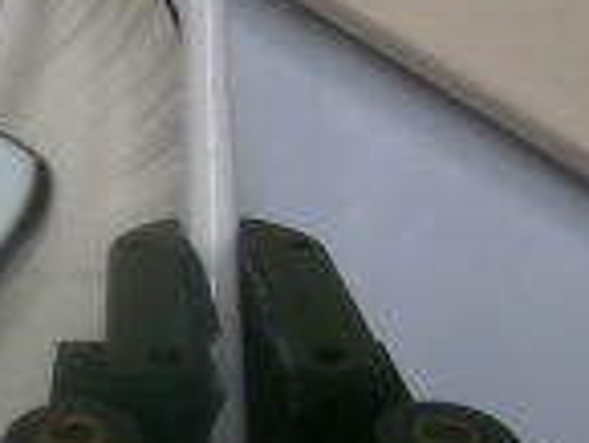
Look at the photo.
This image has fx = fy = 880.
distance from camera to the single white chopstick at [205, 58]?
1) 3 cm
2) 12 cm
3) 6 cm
2
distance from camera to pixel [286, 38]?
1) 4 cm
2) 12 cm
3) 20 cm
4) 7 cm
3
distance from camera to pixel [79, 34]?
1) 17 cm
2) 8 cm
1
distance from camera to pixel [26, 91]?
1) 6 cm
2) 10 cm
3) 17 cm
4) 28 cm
3
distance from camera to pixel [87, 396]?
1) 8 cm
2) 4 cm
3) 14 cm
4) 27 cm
1
